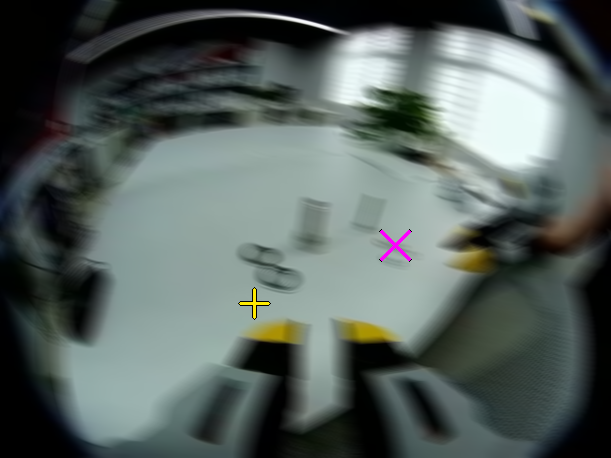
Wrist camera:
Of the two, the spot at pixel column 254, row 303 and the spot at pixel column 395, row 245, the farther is the spot at pixel column 395, row 245.
